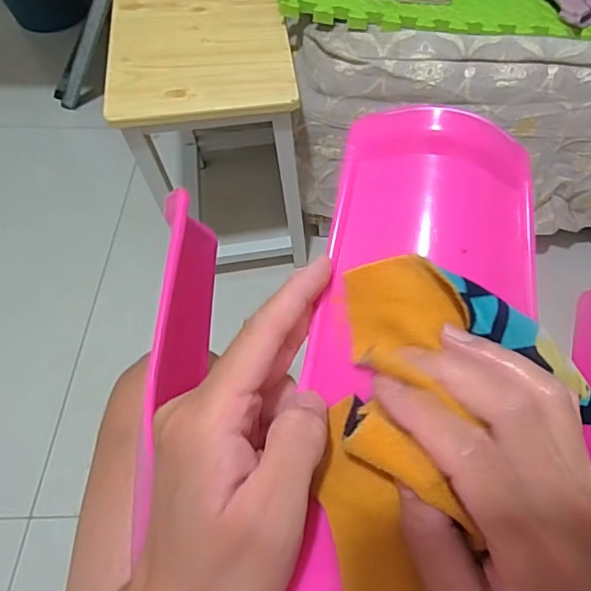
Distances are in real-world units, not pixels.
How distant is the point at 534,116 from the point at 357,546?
0.71 metres

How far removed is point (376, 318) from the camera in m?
0.22

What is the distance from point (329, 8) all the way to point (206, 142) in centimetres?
48.9

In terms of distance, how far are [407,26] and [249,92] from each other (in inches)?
9.87

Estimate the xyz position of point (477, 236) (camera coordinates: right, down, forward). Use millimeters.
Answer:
(90, -30, 244)

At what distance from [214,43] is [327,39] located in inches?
6.13

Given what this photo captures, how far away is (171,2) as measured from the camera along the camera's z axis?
75.9 cm

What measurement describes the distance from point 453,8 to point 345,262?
2.165 ft

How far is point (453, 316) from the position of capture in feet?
0.70

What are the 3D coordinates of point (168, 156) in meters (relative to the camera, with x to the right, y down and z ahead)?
(-0.268, -0.314, 1.189)

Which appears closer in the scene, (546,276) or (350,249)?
(350,249)

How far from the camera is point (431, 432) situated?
179mm

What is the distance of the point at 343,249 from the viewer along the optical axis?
0.788 ft

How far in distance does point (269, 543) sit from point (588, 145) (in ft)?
2.68

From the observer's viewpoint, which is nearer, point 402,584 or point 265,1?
point 402,584

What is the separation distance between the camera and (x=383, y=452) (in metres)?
0.19

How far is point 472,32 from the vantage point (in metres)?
0.68

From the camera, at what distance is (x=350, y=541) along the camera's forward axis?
21.0cm

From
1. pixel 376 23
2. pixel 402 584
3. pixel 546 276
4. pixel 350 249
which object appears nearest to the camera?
pixel 402 584

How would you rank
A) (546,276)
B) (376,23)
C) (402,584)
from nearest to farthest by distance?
(402,584) < (376,23) < (546,276)

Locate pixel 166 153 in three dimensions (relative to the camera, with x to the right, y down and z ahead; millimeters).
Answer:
(-270, -321, 1186)

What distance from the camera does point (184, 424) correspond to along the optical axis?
7.51 inches
